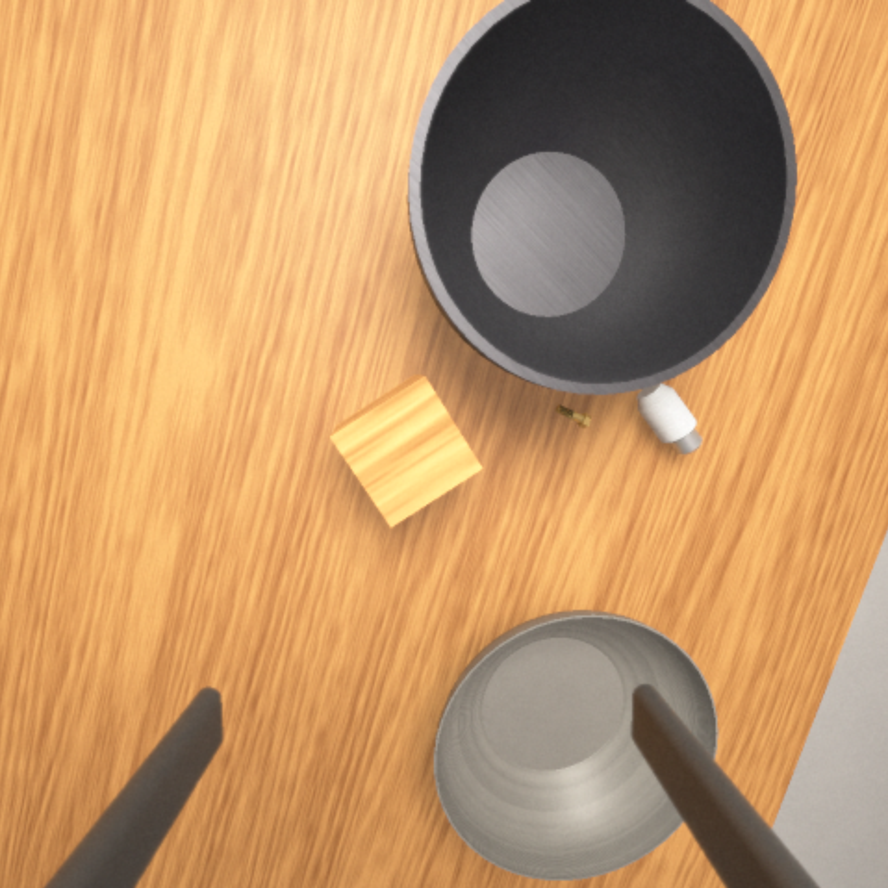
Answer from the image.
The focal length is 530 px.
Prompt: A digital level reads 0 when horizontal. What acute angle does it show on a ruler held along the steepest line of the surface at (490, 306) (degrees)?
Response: 44°.

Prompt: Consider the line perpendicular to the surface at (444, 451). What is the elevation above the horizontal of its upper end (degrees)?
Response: 90°.

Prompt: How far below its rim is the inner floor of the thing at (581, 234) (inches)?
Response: 2.9 in.

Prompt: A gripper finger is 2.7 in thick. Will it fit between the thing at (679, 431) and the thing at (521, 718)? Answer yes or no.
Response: Yes.

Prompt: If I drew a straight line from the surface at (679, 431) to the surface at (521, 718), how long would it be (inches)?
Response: 7.9 in.

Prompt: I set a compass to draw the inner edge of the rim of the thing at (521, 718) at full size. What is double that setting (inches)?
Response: 6.3 in.

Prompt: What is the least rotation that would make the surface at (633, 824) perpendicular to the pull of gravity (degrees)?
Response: 60°.

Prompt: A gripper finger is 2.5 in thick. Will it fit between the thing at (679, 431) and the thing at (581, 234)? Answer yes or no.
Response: No.

